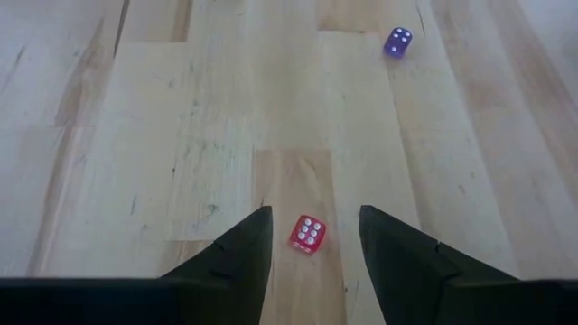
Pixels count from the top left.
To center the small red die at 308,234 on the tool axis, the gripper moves 0.002 m to the left and 0.021 m down.
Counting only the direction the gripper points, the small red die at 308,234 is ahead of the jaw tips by 0.019 m.
